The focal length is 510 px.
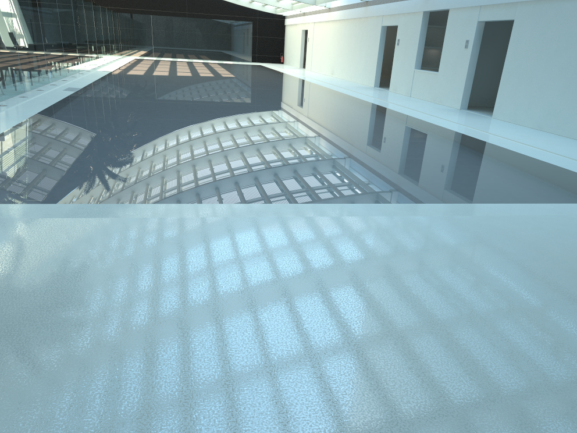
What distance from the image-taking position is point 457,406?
7.40ft

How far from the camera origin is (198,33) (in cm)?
3903

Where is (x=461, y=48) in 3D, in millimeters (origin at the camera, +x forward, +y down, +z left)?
(15846, -4747, -5001)

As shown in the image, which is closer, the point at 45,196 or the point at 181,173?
the point at 45,196

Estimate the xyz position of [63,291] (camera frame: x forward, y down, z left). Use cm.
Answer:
(315, 47, 142)

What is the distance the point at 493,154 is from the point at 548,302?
6158 mm

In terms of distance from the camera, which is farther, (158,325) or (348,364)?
(158,325)

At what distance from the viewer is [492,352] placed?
274cm

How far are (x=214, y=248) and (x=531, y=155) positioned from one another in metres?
7.21

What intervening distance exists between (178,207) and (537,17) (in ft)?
36.1

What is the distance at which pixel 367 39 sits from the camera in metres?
23.6

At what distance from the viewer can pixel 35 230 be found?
4.16m

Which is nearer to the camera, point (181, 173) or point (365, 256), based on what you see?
point (365, 256)

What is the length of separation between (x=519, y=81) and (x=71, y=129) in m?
10.3

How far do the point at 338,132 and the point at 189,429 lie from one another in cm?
887

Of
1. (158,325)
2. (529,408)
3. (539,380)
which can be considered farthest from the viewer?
(158,325)

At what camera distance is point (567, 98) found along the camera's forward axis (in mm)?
11441

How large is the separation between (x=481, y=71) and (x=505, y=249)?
13.7 metres

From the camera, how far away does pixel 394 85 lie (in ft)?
67.4

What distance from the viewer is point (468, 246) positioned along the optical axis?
4389 mm

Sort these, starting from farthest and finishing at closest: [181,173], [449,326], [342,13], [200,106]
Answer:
[342,13] > [200,106] > [181,173] > [449,326]

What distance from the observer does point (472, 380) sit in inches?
97.0

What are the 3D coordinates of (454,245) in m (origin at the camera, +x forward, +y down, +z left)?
(4.40, 0.25, -1.43)
